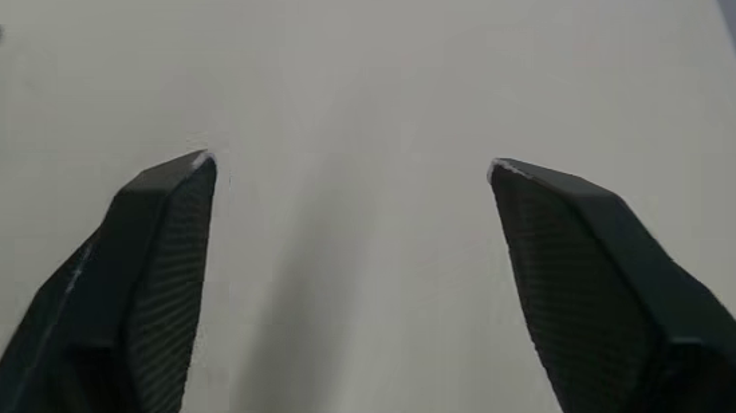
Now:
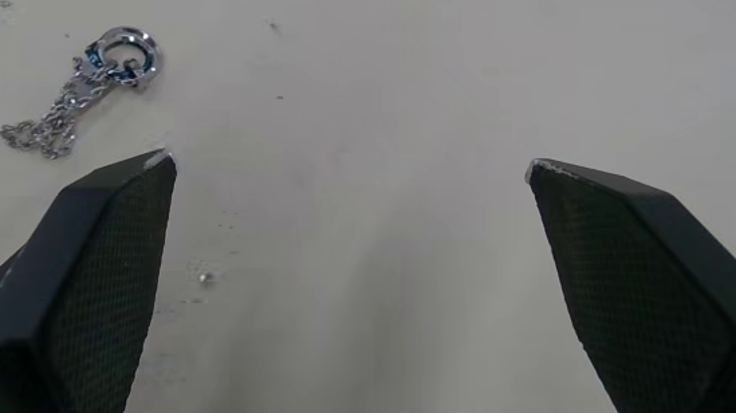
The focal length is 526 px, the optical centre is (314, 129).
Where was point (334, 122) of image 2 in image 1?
[9, 52]
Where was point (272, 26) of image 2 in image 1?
out of view
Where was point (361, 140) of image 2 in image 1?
[40, 66]
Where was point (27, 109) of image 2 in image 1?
out of view
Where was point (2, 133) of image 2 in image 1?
out of view
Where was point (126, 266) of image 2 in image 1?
on the gripper
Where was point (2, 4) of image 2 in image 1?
out of view
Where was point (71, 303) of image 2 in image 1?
on the gripper
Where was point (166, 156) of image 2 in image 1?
on the gripper
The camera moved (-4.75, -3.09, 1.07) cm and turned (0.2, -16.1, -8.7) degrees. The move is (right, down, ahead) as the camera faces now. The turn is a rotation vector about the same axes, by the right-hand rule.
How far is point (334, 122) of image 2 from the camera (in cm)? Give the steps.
In image 1: (9, 52)
Lens distortion: small
Corrected for the turn = (9, 52) rotated by (-0.2, 16.1, 8.7) degrees = (195, 32)
Shift in x = 195 - 334 = -139 px
Pixels from centre = 195 - 314 = -119 px
Depth = (focal length * move right - pixels from centre * move ahead) / shift = (526 * (-4.75) - (-119) * 1.07) / (-139) = (-2498.5 - (-127.33)) / (-139) = -2371.17 / (-139) = 17.1 cm
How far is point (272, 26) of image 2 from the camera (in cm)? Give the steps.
In image 1: out of view, so can't triangulate
Depth by eye ~ 18.2 cm
